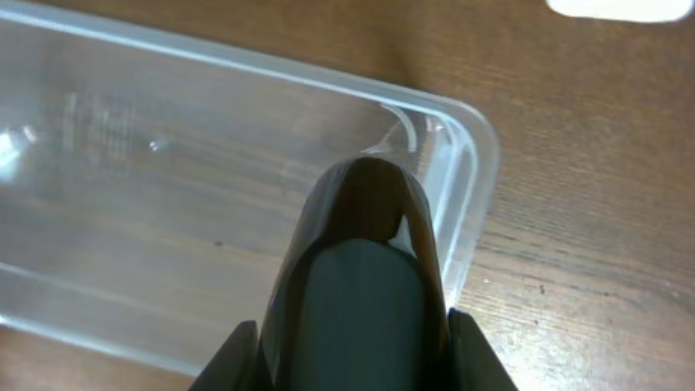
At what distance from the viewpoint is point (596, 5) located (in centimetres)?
21.9

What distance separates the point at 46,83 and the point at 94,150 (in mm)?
47

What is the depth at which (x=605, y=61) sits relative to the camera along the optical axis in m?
0.249

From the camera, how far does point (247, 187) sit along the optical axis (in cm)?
28.3

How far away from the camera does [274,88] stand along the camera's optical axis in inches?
10.39

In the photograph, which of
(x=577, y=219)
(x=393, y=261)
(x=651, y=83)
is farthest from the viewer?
(x=577, y=219)

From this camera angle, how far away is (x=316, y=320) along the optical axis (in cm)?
7.5

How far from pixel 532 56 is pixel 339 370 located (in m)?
0.226

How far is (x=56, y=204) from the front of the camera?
0.297 m

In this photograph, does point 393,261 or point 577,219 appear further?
point 577,219

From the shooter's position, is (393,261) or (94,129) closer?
(393,261)

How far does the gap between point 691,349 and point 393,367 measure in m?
0.299

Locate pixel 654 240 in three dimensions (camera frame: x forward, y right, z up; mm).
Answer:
(275, 167, -24)

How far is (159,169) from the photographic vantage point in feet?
0.932

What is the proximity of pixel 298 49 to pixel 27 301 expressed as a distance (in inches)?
9.78

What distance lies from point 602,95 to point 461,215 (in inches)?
3.71

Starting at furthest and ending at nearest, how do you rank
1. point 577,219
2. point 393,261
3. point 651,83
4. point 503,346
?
point 503,346, point 577,219, point 651,83, point 393,261

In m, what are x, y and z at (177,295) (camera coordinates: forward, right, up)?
(0.309, -0.108, -0.063)

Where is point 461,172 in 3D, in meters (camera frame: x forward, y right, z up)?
(0.271, 0.062, 0.013)

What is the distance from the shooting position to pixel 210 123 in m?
0.273

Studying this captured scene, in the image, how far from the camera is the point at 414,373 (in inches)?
2.87

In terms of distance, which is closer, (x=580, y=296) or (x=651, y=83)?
(x=651, y=83)

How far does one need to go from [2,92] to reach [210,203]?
14.1 centimetres
